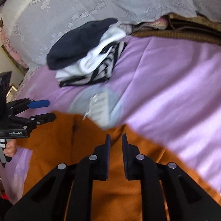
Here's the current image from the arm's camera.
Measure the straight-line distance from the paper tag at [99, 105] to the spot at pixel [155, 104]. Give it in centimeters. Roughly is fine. 11 cm
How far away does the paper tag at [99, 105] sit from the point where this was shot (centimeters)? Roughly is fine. 22 cm
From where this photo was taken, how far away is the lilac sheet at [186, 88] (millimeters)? 152 mm
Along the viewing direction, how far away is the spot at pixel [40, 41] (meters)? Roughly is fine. 0.51 m
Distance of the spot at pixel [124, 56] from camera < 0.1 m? no
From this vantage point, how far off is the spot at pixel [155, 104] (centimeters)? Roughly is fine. 17 cm
